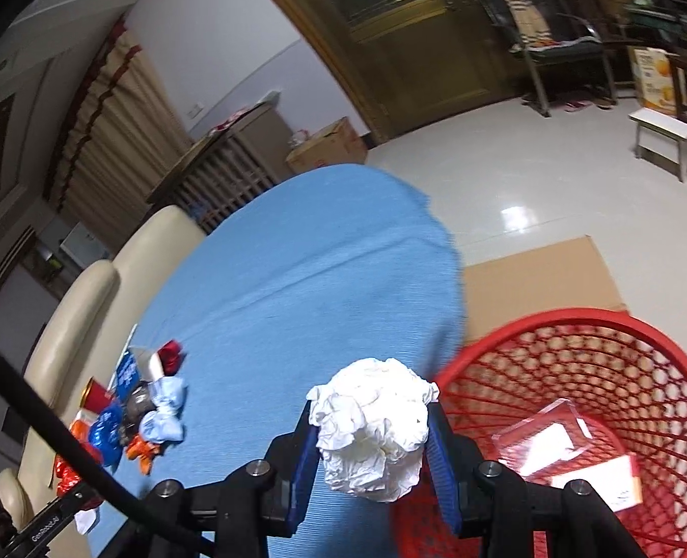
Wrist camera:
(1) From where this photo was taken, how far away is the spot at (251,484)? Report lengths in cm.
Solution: 6.5 centimetres
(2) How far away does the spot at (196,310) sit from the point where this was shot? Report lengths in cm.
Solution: 48.2 centimetres
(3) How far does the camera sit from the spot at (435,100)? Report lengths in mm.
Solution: 2124 millimetres
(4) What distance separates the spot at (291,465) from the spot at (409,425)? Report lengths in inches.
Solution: 1.7 inches
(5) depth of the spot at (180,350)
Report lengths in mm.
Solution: 386 millimetres
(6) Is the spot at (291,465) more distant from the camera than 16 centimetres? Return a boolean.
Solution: False
